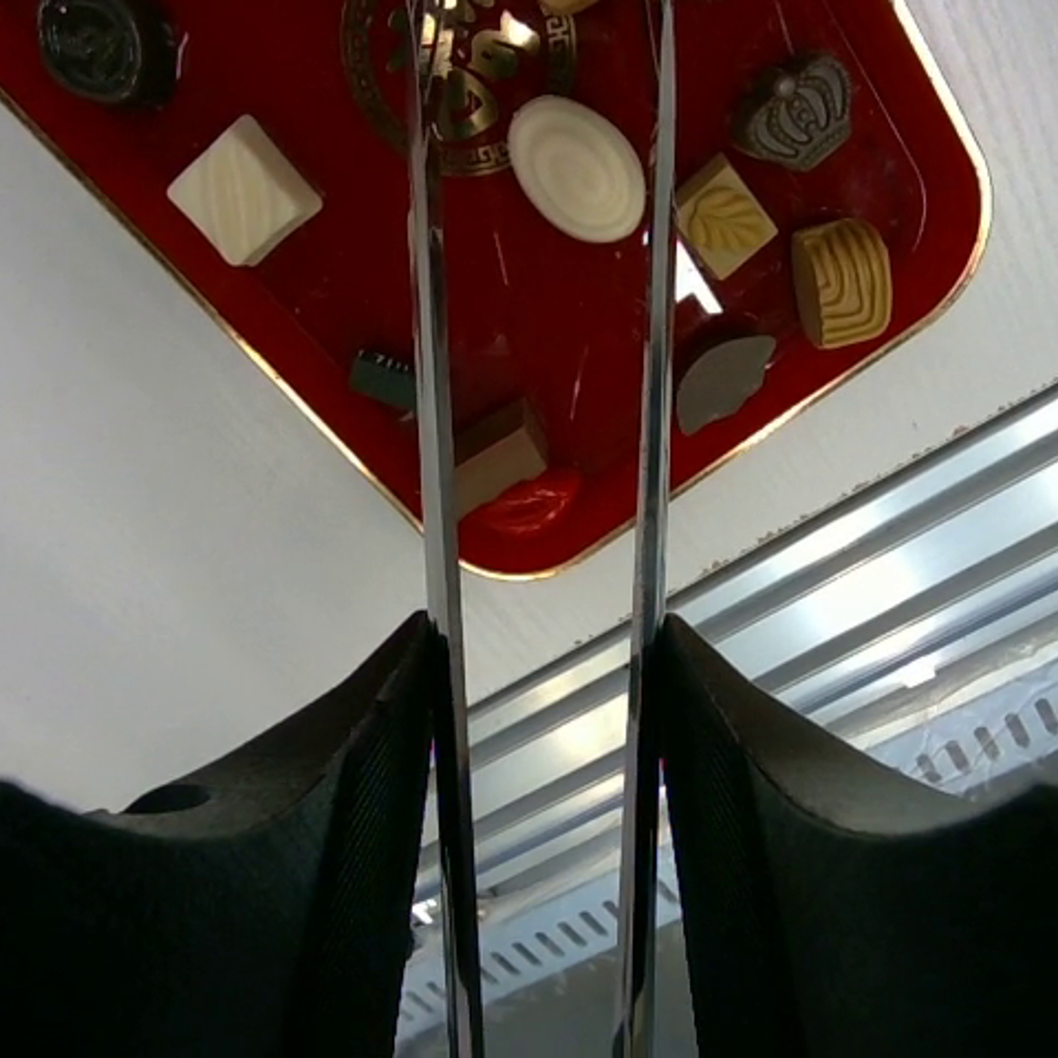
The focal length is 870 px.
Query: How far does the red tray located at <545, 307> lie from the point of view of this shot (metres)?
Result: Around 0.230 metres.
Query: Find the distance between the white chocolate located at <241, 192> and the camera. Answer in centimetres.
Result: Around 20.2 centimetres.
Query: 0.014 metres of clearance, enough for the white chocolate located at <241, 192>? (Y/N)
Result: N.
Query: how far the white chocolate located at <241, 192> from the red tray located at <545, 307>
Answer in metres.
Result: Around 0.079 metres.
